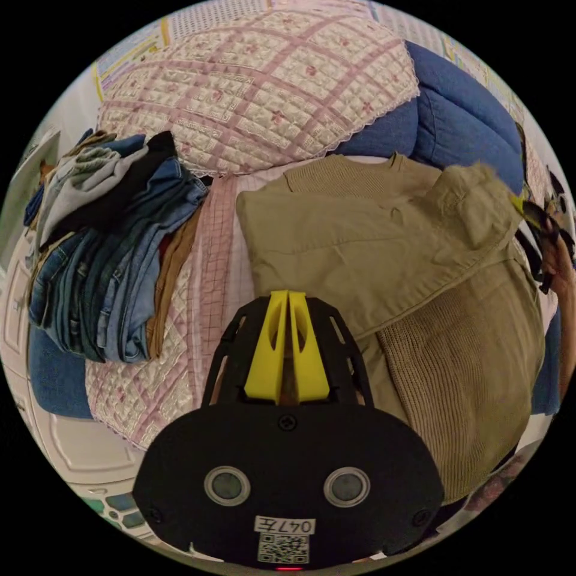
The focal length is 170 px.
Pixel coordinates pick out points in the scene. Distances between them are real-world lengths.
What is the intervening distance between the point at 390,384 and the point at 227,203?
73.4 centimetres

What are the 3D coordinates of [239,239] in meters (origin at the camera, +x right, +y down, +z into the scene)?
(-0.155, -0.163, 0.477)

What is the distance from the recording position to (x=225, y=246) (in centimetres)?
47.1

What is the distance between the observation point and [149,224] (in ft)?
1.24

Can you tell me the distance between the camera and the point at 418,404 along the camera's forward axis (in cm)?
23.8

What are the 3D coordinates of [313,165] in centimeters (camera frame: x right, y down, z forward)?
(9.0, -51.4, 56.2)

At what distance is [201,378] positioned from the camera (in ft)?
1.10

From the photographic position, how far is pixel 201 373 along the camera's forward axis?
13.34 inches

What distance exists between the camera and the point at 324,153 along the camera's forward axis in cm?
59.6

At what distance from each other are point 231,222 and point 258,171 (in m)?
0.32

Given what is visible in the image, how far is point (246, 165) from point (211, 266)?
0.51 m

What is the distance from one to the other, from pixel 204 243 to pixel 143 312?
0.28 metres

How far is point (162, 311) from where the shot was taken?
0.42 meters

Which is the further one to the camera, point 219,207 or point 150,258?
point 219,207

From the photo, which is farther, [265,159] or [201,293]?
[265,159]

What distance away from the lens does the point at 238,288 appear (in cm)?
41.0

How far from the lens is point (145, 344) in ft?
1.17

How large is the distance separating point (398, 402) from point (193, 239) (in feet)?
2.44

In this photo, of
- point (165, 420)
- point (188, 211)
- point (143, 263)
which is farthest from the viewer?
point (188, 211)

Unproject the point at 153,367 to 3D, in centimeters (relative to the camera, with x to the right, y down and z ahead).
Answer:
(-39.7, 21.2, 35.9)

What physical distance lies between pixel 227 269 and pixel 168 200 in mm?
343

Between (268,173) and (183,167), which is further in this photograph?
(268,173)

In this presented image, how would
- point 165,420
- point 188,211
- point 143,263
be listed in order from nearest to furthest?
point 165,420, point 143,263, point 188,211
